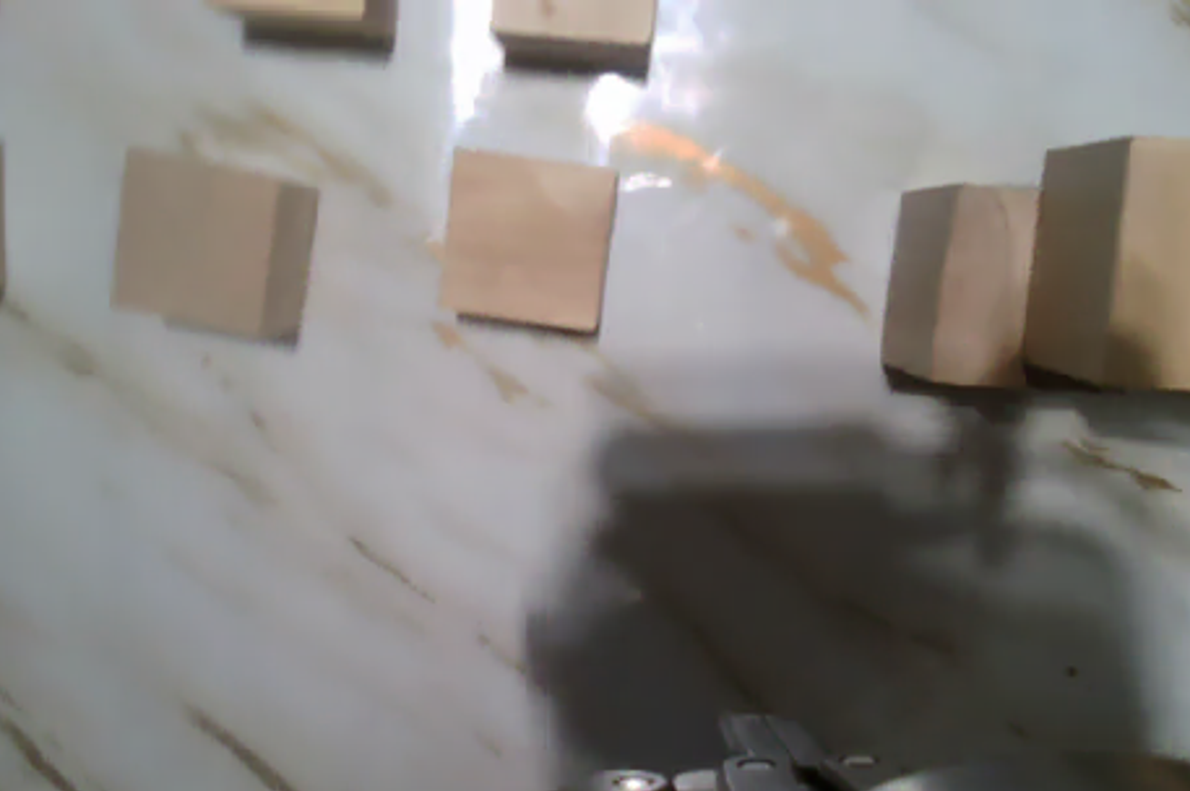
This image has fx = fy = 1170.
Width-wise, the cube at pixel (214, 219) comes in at 6 cm.
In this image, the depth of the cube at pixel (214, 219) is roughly 36 cm.
